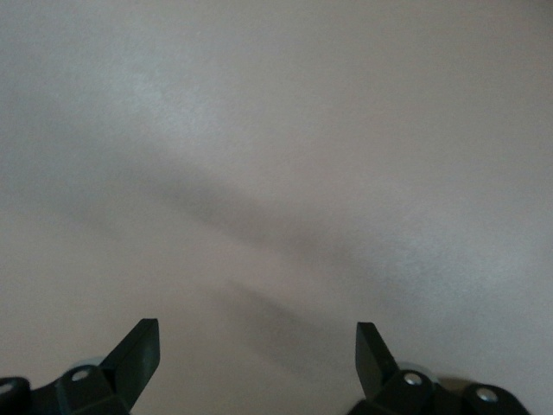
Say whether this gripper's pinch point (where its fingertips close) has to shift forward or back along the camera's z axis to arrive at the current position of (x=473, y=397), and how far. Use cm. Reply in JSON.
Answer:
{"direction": "back", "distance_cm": 6.9}

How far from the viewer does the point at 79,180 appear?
0.247 meters

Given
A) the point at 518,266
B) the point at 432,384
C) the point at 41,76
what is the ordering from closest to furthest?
the point at 432,384, the point at 41,76, the point at 518,266

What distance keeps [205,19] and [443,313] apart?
289 millimetres

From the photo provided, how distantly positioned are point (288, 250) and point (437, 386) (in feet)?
0.533

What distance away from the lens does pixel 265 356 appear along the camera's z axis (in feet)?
0.882

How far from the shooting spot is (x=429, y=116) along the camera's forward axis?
9.83 inches

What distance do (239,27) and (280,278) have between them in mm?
188

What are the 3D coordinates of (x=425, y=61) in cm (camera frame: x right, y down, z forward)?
(10.8, -11.0, 24.5)

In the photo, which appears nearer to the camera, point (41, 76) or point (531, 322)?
point (41, 76)

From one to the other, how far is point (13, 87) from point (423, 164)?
305mm

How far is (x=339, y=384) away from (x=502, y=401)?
0.202 metres

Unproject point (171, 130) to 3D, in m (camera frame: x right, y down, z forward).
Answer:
(-0.079, -0.059, 0.245)

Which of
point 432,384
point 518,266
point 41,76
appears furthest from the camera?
point 518,266

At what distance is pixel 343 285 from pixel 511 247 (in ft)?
0.450

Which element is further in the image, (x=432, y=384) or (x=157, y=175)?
(x=157, y=175)

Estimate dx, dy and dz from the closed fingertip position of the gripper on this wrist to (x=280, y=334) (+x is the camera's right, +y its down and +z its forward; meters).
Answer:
(0.011, 0.036, 0.103)

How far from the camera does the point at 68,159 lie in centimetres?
24.5

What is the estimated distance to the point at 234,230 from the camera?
0.255m

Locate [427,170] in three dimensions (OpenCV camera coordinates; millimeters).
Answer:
(113, -31, 254)

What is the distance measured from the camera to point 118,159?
246 mm

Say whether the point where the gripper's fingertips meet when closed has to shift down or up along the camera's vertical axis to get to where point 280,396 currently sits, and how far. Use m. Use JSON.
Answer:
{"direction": "down", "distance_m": 0.090}

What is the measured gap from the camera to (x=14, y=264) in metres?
0.253

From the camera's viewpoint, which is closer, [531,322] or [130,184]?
[130,184]

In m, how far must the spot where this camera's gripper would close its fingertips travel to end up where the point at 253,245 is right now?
0.100

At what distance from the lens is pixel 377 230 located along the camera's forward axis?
25.9 cm

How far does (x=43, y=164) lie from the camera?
245 millimetres
